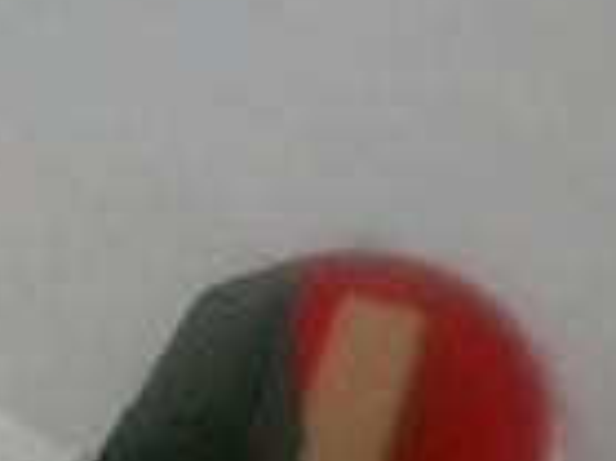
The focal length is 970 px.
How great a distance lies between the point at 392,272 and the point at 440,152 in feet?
0.166

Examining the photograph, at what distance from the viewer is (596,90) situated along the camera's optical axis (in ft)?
0.822

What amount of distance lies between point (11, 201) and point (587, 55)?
5.96 inches

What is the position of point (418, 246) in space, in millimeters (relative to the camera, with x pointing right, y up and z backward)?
(26, -4, -223)

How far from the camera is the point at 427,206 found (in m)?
0.230

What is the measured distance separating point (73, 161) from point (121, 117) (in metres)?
0.017

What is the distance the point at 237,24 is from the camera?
10.58 inches

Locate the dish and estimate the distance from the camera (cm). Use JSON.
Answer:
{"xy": [467, 454], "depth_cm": 17.6}

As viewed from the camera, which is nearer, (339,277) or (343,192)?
(339,277)

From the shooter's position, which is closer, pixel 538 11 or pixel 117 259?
pixel 117 259

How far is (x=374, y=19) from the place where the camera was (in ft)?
0.880

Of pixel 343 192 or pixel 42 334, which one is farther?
pixel 343 192

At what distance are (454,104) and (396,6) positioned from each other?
0.039 metres

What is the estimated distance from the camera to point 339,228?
22.7cm

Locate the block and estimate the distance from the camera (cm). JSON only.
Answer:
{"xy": [356, 405], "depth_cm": 16.4}

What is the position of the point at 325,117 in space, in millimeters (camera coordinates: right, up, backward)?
(5, 28, -248)

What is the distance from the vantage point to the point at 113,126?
9.74 inches

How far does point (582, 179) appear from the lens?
0.766ft

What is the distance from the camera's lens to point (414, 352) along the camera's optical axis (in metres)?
0.169
